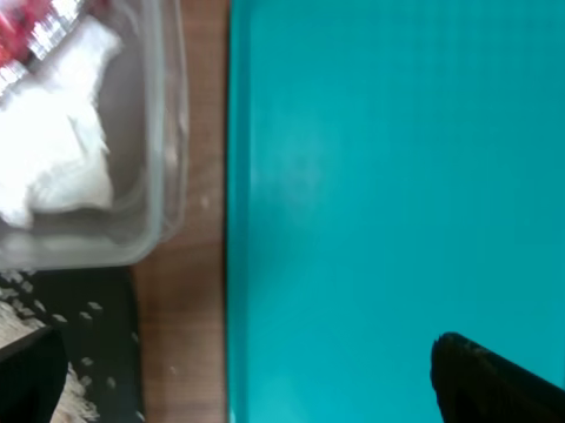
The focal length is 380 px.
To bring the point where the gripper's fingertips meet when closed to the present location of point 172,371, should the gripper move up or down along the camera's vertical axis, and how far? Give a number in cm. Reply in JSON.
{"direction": "down", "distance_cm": 9.1}

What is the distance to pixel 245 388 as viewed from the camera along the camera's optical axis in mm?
297

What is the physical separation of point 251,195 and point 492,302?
21.9 centimetres

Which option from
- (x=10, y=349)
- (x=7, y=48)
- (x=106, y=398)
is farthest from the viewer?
(x=106, y=398)

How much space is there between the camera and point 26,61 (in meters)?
0.209

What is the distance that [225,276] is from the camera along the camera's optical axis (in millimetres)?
289

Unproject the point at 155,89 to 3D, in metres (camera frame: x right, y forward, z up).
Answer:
(-0.089, 0.262, 0.085)

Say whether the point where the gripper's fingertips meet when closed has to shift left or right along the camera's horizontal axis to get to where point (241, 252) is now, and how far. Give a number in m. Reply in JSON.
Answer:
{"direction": "left", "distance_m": 0.022}

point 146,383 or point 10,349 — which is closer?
point 10,349

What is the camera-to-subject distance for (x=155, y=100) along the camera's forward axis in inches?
10.34

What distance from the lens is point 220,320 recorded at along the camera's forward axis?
0.292 metres

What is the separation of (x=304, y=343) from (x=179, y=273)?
11.2 cm

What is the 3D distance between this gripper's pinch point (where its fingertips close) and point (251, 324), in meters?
0.207

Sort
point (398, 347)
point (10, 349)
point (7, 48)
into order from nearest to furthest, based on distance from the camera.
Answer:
point (10, 349) < point (7, 48) < point (398, 347)

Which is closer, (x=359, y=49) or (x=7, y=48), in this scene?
(x=7, y=48)

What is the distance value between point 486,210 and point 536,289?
0.082 metres

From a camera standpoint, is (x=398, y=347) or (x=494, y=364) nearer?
(x=494, y=364)

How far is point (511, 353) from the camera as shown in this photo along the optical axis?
335 millimetres

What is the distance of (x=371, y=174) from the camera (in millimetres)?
299

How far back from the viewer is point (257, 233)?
0.288 metres

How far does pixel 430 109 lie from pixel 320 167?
0.096 metres

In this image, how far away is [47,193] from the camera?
24.4cm

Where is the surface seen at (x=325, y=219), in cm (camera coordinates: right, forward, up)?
(3.2, 29.6, -0.6)

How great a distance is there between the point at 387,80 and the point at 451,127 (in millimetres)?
63

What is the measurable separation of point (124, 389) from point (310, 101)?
25.8 centimetres

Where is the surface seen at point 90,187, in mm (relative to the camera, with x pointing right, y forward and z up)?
(-132, 252, 17)

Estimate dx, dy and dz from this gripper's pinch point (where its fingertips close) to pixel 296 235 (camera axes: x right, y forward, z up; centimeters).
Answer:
(1.8, 19.9, 1.6)
